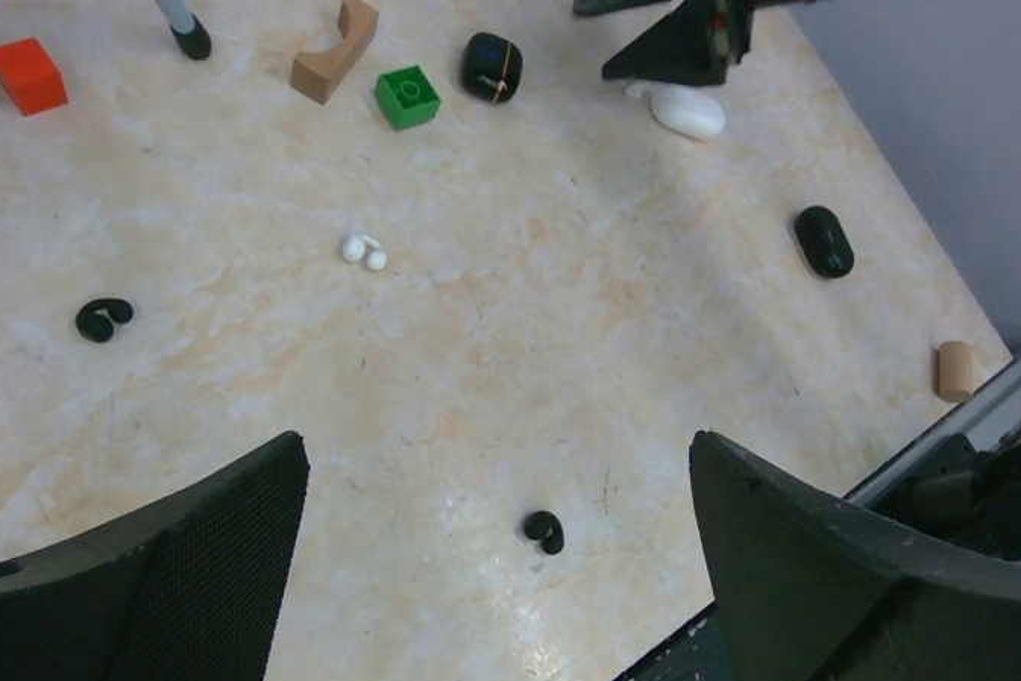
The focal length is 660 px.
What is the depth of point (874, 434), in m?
0.527
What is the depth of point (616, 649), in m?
0.389
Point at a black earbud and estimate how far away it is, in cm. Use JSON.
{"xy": [97, 326], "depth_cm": 33.1}
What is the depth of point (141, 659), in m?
0.078
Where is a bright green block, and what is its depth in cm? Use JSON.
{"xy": [405, 91], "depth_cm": 44.4}
